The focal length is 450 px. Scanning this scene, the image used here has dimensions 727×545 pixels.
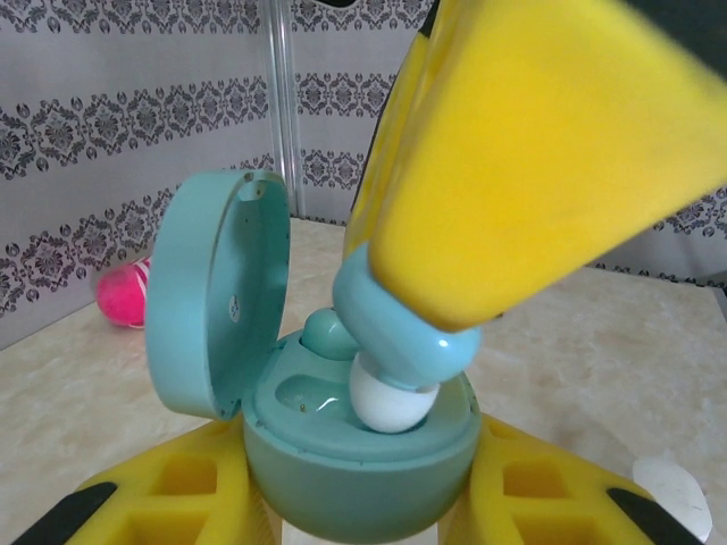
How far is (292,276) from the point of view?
0.614 meters

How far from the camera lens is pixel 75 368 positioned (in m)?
0.447

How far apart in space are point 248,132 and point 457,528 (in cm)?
78.5

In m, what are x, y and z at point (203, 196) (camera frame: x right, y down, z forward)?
(-0.021, -0.011, 0.061)

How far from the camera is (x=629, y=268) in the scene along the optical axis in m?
0.677

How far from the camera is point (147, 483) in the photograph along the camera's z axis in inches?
2.44

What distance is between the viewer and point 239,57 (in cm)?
71.5

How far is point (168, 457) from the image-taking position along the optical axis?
2.69 inches

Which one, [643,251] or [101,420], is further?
[643,251]

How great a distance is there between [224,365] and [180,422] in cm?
34.9

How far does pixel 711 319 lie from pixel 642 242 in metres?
0.182

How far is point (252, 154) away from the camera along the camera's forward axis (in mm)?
790

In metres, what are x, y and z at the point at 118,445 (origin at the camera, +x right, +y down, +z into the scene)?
(-0.193, 0.138, 0.360)

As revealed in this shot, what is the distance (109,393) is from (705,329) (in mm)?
620

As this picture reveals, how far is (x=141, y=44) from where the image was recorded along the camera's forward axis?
0.562m

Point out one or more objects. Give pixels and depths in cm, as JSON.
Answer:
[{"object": "open charging case", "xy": [365, 467], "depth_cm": 5.8}]

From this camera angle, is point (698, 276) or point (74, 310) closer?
point (74, 310)

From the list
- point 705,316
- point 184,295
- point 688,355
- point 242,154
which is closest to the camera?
point 184,295
